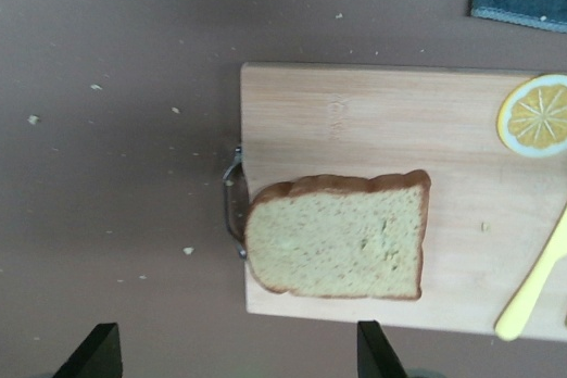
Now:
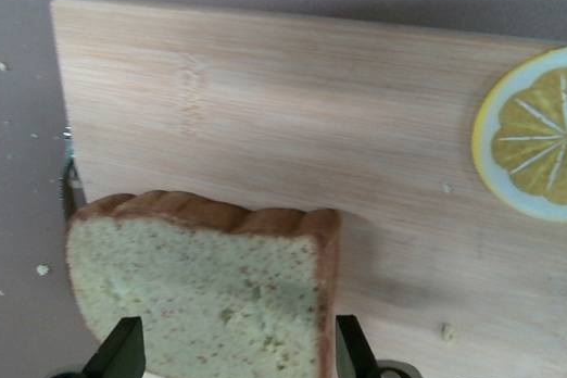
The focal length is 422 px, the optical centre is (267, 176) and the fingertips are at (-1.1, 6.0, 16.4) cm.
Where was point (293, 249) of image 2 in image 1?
[408, 194]
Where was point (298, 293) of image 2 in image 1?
[409, 219]
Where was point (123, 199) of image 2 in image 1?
[287, 185]
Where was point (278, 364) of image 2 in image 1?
[393, 266]
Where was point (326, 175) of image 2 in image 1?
[418, 151]
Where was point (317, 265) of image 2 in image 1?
[422, 201]
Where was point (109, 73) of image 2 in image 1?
[279, 109]
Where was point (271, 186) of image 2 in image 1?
[384, 162]
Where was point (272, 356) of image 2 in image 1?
[389, 262]
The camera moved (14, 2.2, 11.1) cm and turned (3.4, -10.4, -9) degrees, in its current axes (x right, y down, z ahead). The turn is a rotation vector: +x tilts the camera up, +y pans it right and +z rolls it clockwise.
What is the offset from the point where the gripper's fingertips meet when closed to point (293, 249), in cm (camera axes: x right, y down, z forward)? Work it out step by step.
Match in image 1: (408, 194)
Lens distortion: small
Without the rotation = (408, 194) rotated by (-3.4, 10.4, 9) degrees = (493, 252)
Disparity in x = 493 − 293 = 200 px
Pixels from centre = 493 − 267 = 226 px
Depth = (focal length × move right − pixels from centre × move ahead) / disparity = (422 × 14 − 226 × 11.1) / 200 = (5908 − 2508.6) / 200 = 3399.4 / 200 = 17.0 cm
Right of the camera = (x − centre x) × depth / focal length = (293 − 267) × 17.0 / 422 = 1.0 cm
Down from the camera = (y − centre y) × depth / focal length = (249 − 176) × 17.0 / 422 = 2.9 cm
Offset = (right, down, depth) − fingertips = (1.0, 2.9, 17.0) − (-1.1, 6.0, 16.4) = (2.1, -3.1, 0.6) cm
If I closed now, would that point be between the fingertips? no
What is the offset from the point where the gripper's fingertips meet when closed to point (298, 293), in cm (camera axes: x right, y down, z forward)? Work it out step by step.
Match in image 1: (409, 219)
Lens distortion: small
Without the rotation = (409, 219) rotated by (-3.4, 10.4, 9) degrees = (491, 279)
Disparity in x = 491 − 298 = 193 px
Pixels from centre = 491 − 267 = 224 px
Depth = (focal length × move right − pixels from centre × move ahead) / disparity = (422 × 14 − 224 × 11.1) / 193 = (5908 − 2486.4) / 193 = 3421.6 / 193 = 17.7 cm
Right of the camera = (x − centre x) × depth / focal length = (298 − 267) × 17.7 / 422 = 1.3 cm
Down from the camera = (y − centre y) × depth / focal length = (293 − 176) × 17.7 / 422 = 4.9 cm
Offset = (right, down, depth) − fingertips = (1.3, 4.9, 17.7) − (-1.1, 6.0, 16.4) = (2.4, -1.1, 1.3) cm
If I closed now, would that point be between the fingertips? maybe
